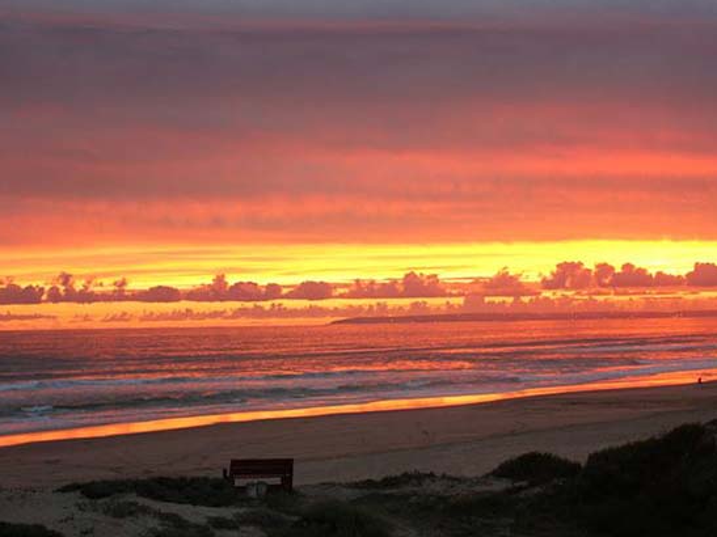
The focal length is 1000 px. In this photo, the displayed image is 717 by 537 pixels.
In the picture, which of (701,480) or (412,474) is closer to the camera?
(701,480)

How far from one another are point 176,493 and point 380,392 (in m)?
33.8

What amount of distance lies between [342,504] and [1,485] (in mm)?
11904

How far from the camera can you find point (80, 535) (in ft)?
40.5

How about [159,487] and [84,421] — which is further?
[84,421]

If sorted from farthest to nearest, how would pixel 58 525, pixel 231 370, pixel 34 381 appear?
pixel 231 370 > pixel 34 381 > pixel 58 525

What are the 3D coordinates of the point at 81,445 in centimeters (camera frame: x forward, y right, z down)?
(3069, -832, 535)

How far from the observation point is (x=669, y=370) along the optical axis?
62193 millimetres

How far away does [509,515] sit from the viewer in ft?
51.6

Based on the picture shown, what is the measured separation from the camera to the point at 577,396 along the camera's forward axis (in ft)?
146

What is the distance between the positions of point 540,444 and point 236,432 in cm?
1093

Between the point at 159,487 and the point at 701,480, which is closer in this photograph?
the point at 701,480

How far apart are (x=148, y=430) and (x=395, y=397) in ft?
50.0

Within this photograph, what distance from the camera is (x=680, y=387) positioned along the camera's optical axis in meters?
47.2

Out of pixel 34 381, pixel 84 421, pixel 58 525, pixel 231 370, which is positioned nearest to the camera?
pixel 58 525

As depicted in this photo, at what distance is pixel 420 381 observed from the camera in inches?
2249

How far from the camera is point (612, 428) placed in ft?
100

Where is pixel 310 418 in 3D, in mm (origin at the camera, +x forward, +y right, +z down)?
(37825, -1811, 5642)

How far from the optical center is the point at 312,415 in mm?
38981

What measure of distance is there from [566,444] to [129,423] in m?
17.5

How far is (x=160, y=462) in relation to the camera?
87.4 ft

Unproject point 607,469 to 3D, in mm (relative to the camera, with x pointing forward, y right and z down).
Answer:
(15699, 3939, 3186)

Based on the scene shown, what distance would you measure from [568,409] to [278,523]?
84.3 feet
